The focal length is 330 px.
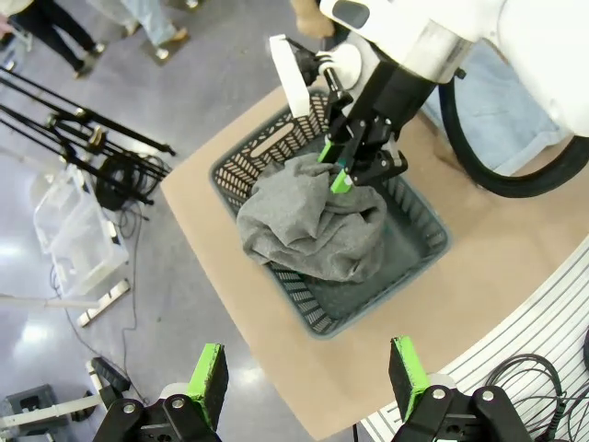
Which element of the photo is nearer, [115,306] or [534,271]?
[534,271]

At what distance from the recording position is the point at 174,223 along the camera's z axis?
1549 mm

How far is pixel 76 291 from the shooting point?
148.7 cm

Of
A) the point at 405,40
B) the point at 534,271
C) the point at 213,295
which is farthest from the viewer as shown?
the point at 213,295

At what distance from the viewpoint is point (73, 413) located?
151.6cm

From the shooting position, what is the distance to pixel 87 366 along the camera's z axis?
155.7 centimetres

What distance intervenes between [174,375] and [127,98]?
1547 mm

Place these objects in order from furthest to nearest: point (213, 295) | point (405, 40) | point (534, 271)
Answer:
point (213, 295), point (534, 271), point (405, 40)

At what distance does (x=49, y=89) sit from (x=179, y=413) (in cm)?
280.7

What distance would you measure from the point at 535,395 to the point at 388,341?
0.320m

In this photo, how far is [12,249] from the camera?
188.3cm

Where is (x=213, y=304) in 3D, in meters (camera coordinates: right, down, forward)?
(-0.357, 0.354, 1.455)

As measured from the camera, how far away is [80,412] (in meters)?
1.518

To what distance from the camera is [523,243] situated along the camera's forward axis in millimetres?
479

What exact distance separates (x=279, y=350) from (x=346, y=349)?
11.3 cm

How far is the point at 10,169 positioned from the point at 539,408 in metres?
3.300

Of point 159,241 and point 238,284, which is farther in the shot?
point 159,241

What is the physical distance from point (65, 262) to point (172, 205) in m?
1.393

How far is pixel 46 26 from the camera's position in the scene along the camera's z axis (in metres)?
1.466

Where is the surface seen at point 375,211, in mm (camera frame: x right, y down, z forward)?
(113, -20, 447)

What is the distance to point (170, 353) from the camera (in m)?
1.479

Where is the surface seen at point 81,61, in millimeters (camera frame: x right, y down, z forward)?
(-1494, -1167, 1835)

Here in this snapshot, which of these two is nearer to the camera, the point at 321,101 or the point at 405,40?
the point at 405,40
